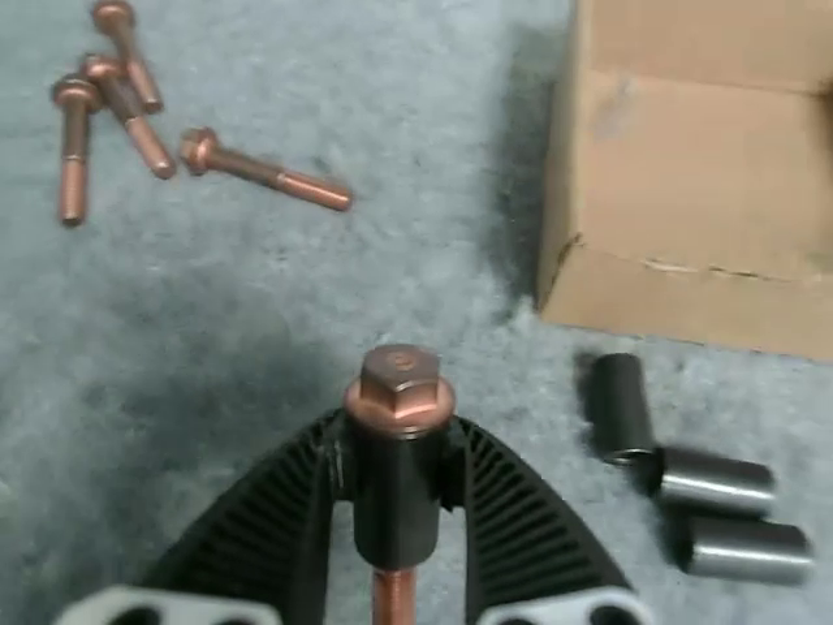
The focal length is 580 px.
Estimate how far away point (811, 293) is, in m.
0.196
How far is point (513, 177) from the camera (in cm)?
27.0
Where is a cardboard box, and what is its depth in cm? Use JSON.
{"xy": [686, 231], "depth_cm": 25.5}
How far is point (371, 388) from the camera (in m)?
0.110
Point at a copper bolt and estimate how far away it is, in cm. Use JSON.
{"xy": [201, 150], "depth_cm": 25.6}
